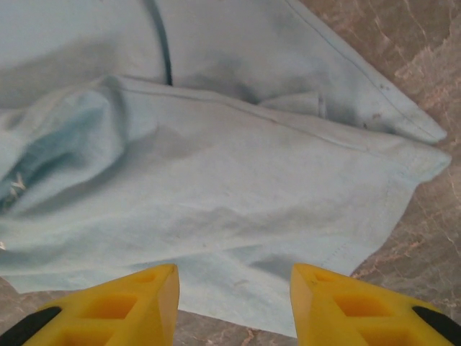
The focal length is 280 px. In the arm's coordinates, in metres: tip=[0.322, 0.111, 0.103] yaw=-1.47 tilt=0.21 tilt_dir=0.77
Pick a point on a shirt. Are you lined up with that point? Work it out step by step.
Shirt: at (216, 187)
Where the gripper would land: (250, 201)
Gap right in the image ≈ -0.018 m
Gap up in the image ≈ 0.008 m
Image right, in the arm's axes = (cos(yaw), sin(yaw)) = (cos(-1.47), sin(-1.47)) = (0.101, -0.995)
Image up, in the arm's axes = (-sin(yaw), cos(yaw)) = (0.995, 0.101)
Move = gap right × image right + gap up × image up = -0.018 × (0.101, -0.995) + 0.008 × (0.995, 0.101) = (0.006, 0.019) m
New position = tip + move = (0.322, 0.111) + (0.006, 0.019) = (0.328, 0.130) m
Length of the move = √(0.006² + 0.019²) = 0.01992 m
Lined up (within 0.02 m)? 0.01992 < 0.02, so yes
